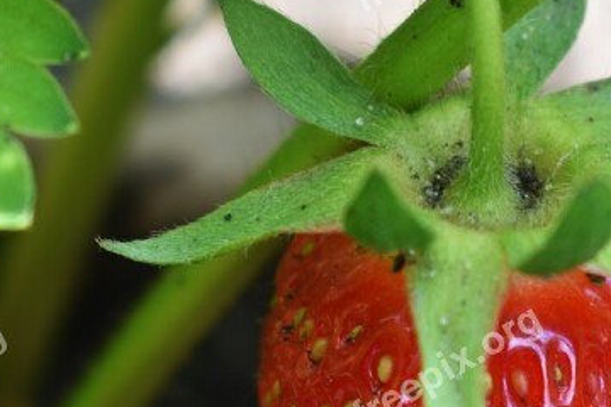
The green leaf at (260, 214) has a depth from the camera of 13 centimeters.
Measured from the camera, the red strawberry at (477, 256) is 13 centimeters away.
